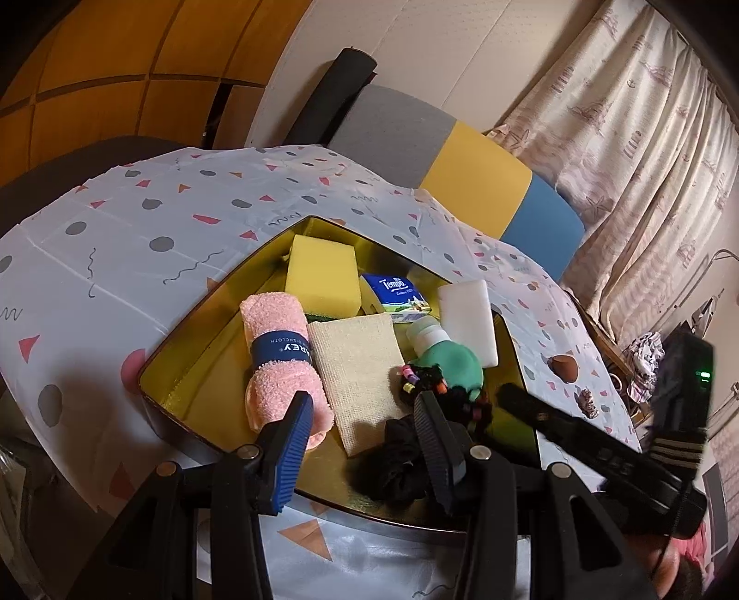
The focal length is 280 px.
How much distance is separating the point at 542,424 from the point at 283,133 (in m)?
1.485

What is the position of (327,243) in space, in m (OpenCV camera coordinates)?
(-0.039, -0.086, 0.302)

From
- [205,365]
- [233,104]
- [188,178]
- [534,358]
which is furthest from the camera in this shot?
[233,104]

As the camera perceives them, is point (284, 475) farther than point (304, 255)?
No

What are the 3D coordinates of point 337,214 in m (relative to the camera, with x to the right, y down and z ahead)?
(-0.044, -0.186, 0.463)

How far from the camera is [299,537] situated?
0.130m

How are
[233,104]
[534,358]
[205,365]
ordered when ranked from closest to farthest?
[205,365]
[534,358]
[233,104]

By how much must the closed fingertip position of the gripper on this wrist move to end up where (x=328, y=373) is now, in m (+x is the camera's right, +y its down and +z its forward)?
(-0.024, 0.001, 0.067)

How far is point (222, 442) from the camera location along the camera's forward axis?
14.9 centimetres

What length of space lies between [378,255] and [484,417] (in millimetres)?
219

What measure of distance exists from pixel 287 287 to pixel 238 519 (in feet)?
0.669

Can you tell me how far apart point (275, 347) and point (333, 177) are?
1.821 feet

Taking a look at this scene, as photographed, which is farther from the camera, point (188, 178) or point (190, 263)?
point (188, 178)

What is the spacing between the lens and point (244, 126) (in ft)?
3.422

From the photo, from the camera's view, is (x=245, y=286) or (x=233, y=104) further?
(x=233, y=104)

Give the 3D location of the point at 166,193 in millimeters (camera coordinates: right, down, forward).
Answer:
(-283, -186, 304)

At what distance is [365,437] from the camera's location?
0.611 feet

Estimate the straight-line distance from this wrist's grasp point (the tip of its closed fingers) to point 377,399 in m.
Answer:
0.078

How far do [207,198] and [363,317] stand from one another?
301 mm

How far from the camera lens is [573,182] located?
898 mm

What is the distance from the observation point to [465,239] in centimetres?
88.9

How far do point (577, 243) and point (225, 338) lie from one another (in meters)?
1.388

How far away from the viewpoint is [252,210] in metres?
0.361

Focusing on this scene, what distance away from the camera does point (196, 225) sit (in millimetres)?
286

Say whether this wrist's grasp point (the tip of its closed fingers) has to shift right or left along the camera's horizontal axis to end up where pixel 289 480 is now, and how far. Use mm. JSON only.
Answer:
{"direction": "left", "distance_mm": 23}

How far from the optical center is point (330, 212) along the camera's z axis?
45.5 centimetres

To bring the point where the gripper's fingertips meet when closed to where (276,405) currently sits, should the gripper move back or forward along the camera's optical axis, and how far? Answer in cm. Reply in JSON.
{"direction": "forward", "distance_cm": 2.1}
